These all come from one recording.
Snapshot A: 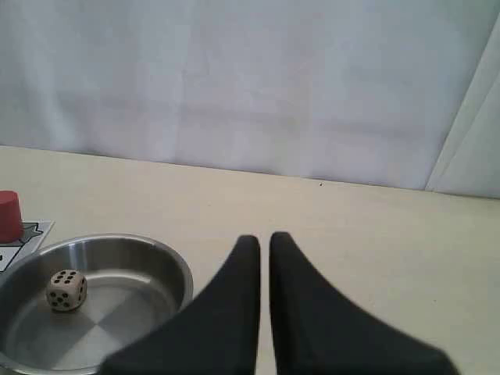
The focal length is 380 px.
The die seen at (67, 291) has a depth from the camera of 37 centimetres.
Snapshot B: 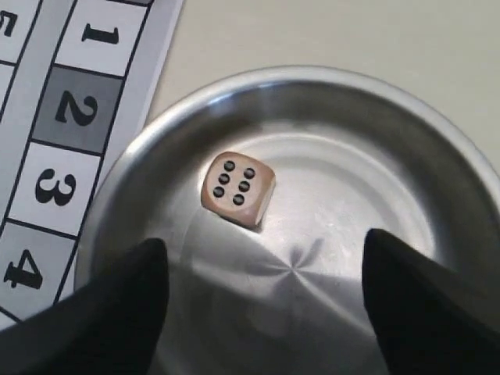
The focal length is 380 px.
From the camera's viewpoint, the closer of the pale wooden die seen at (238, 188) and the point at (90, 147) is the pale wooden die seen at (238, 188).
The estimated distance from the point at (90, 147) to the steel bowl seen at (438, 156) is 17 centimetres.
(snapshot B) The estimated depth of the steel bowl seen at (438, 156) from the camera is 17 centimetres.
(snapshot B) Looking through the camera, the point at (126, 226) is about 18 centimetres away.
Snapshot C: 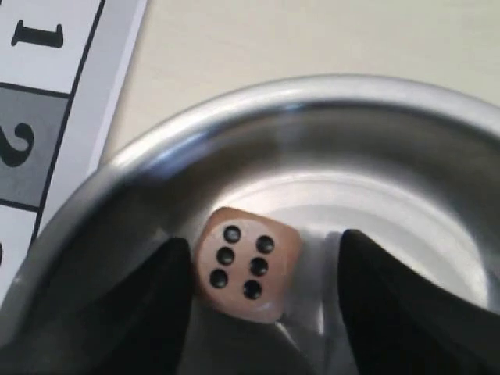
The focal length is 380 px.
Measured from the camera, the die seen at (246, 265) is 11 centimetres away.
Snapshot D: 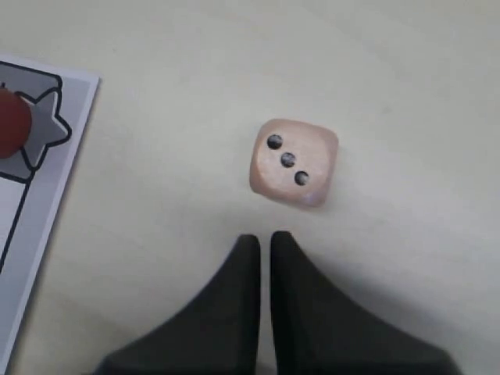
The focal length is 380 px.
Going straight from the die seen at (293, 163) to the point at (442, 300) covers 8 centimetres.
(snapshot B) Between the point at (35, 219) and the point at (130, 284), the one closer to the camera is the point at (130, 284).
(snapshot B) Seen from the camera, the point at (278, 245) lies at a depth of 20 centimetres.
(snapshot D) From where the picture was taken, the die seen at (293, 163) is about 14 centimetres away.
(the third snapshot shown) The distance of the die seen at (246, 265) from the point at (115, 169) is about 5 centimetres.
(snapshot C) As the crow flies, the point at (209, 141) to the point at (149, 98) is 5 centimetres.
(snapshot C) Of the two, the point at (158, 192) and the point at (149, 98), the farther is the point at (149, 98).
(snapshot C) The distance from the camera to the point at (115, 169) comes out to 11 centimetres.
